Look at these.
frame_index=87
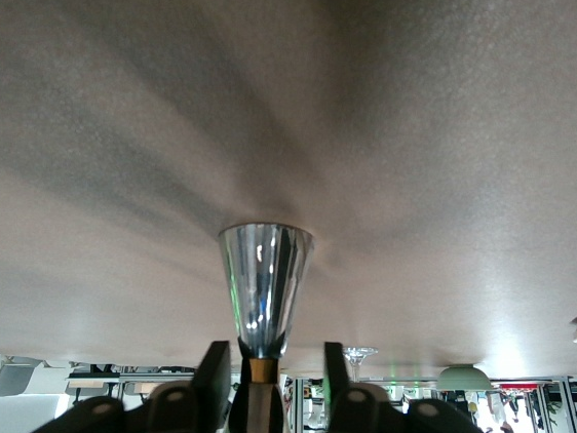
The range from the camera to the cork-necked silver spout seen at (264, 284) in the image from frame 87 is 14.2cm.
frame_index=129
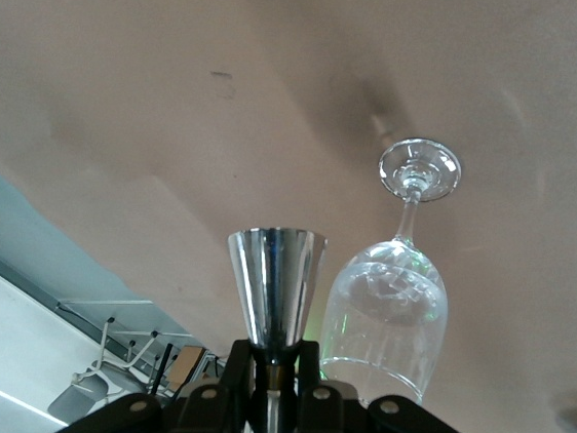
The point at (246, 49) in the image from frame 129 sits 32.0cm from the camera.
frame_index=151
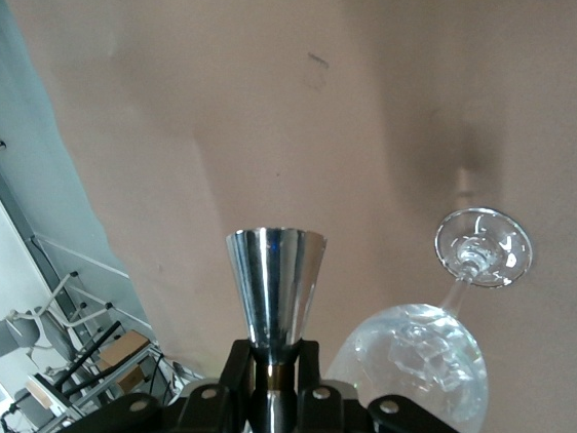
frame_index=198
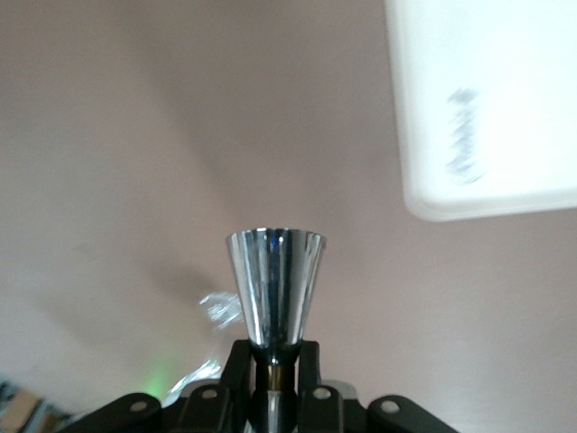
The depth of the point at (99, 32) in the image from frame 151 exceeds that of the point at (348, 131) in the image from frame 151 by 13.8cm.
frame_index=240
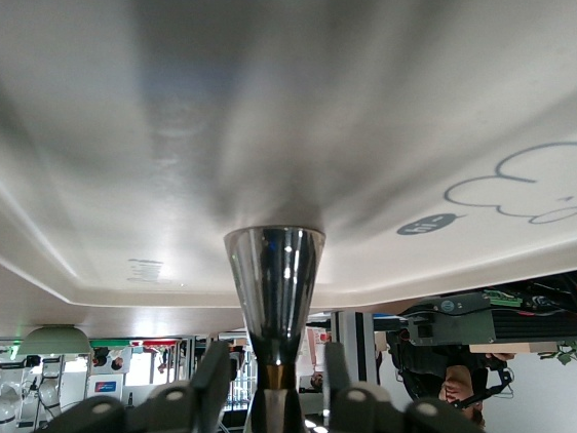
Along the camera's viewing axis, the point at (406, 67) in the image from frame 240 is 6.1cm out.
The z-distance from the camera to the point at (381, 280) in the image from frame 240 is 27.9cm.
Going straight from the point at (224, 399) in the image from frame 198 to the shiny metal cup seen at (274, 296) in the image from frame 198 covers 3.8cm.
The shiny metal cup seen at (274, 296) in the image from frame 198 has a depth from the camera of 14.0cm.
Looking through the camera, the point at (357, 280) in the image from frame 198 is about 45.5cm away.
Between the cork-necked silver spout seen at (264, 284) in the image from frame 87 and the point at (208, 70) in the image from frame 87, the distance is 8.3cm.
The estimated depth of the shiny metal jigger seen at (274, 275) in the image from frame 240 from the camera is 13.9cm.
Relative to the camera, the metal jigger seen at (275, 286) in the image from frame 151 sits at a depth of 14.0cm.
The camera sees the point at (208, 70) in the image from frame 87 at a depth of 7.9cm.
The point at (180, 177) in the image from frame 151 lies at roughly 49.8cm from the camera.
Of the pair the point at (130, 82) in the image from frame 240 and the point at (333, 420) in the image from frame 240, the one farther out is the point at (333, 420) in the image from frame 240.
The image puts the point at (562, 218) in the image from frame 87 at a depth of 13.8cm.
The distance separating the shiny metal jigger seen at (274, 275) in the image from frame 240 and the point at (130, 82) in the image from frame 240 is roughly 8.9cm.
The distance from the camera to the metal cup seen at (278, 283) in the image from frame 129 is 14.2cm.
